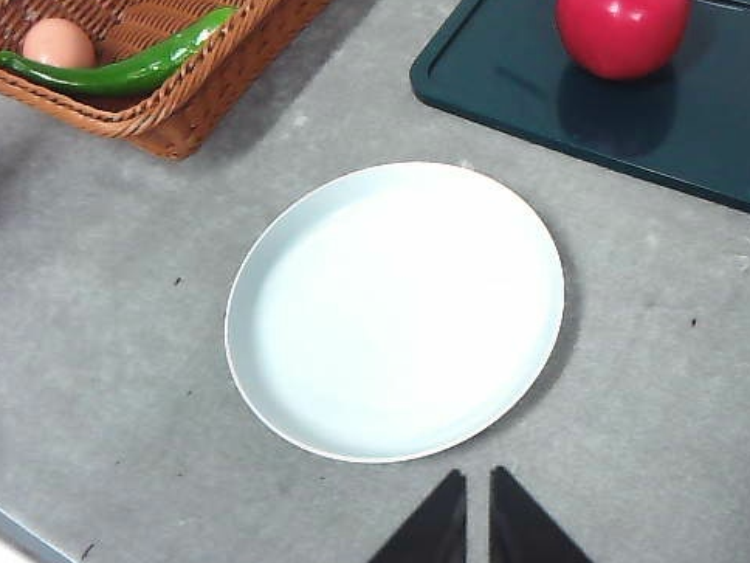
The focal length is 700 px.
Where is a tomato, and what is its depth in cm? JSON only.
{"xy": [622, 8], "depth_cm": 39.8}
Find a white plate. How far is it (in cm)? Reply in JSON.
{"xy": [394, 318], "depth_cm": 38.6}
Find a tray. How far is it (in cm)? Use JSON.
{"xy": [738, 126], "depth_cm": 42.1}
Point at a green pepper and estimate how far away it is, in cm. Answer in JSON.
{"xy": [143, 72], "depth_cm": 46.6}
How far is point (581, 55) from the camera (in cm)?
42.7
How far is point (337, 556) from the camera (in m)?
0.333
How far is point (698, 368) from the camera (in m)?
0.356
